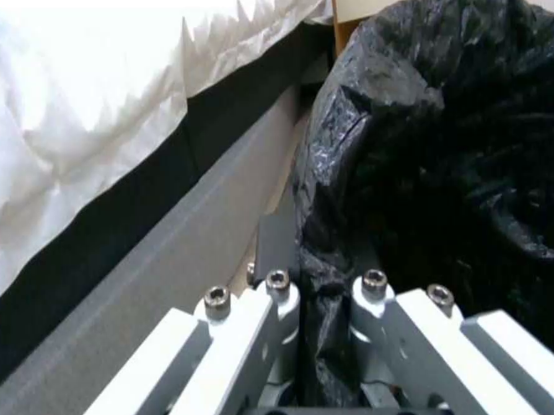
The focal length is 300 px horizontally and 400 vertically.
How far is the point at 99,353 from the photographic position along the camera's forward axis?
16.21 inches

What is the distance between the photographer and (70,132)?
1.129 feet

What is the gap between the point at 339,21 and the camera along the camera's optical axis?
1018mm

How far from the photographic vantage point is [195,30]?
19.15 inches

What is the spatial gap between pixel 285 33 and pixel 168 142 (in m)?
0.449

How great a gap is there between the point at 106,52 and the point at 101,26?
2.3 cm

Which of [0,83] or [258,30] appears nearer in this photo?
[0,83]

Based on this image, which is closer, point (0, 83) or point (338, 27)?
point (0, 83)

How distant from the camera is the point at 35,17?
311 millimetres

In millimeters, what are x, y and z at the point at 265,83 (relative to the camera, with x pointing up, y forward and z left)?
(244, 799, 30)

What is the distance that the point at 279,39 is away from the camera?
79.3 centimetres

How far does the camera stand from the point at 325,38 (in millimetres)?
1157

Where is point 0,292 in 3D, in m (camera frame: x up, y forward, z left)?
(-0.065, 0.308, 0.283)

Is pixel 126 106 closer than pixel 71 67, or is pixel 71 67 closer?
pixel 71 67

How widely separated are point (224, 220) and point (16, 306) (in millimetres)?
351

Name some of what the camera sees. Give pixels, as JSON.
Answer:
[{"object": "round black-bagged trash bin", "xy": [445, 142]}]

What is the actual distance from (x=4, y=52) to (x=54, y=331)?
9.68 inches

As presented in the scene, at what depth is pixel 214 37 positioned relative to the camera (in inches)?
21.22
